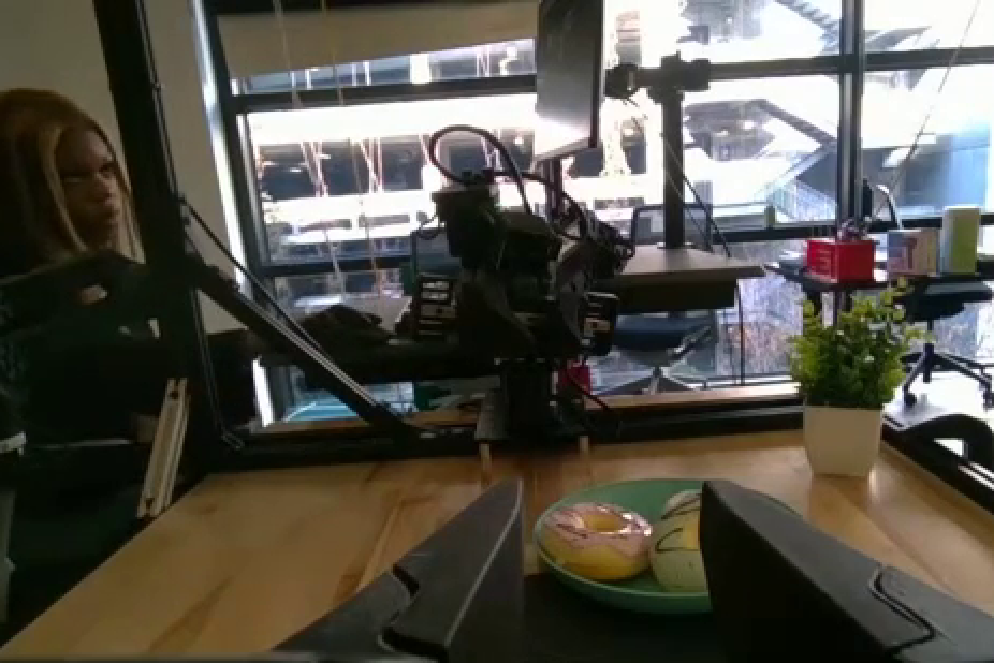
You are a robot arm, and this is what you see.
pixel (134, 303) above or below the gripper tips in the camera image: above
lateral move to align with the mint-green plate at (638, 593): right by 4.0 cm
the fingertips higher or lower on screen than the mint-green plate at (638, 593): higher
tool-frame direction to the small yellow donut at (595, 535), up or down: down
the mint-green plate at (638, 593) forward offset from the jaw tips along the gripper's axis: 26.8 cm
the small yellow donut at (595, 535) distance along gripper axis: 32.5 cm
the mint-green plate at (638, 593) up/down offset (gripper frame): down by 21.7 cm
